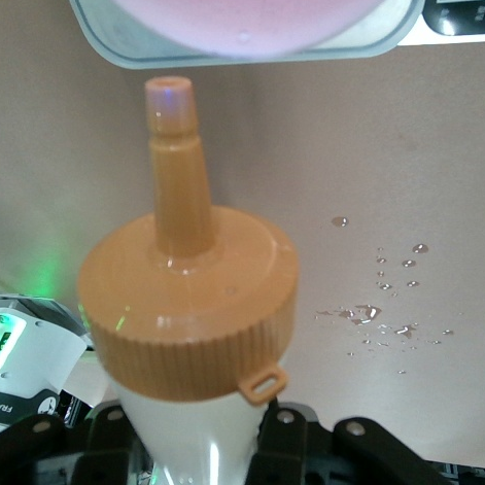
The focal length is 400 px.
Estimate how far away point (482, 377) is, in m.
0.536
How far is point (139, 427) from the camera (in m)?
0.097
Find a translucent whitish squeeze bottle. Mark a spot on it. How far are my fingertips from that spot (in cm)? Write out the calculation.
Where the fingertips would meet: at (212, 384), depth ≈ 16.4 cm
Translucent whitish squeeze bottle: at (186, 291), depth ≈ 7.6 cm
Forward = object depth - fingertip depth = 7.6 - 16.4 = -8.8 cm
Right of the fingertips ≈ 0.1 cm
Down from the fingertips ≈ -5.0 cm
Total distance = √(forward² + right² + down²) = √((-8.8)² + 0.1² + (-5.0)²) = 10.1 cm
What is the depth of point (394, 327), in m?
0.455
